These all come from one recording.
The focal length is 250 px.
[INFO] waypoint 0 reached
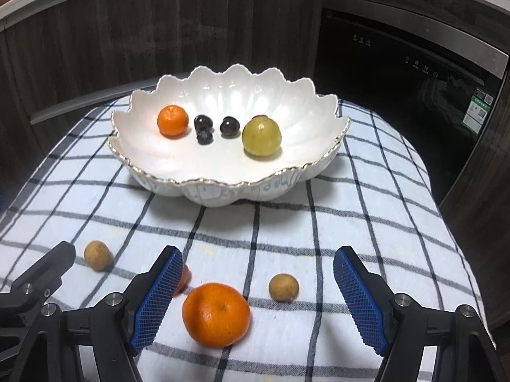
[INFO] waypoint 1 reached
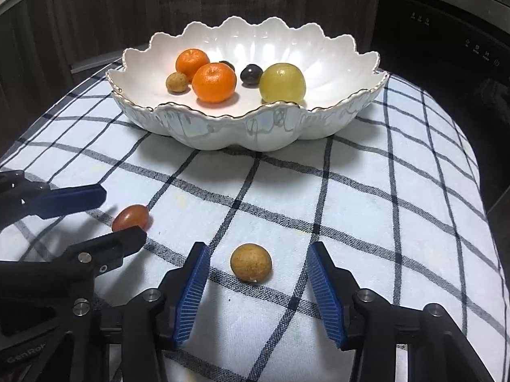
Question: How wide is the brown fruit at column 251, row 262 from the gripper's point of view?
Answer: Looks like 0.023 m.

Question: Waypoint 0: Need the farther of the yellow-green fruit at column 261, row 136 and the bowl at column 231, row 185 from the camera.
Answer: The yellow-green fruit is the more distant one.

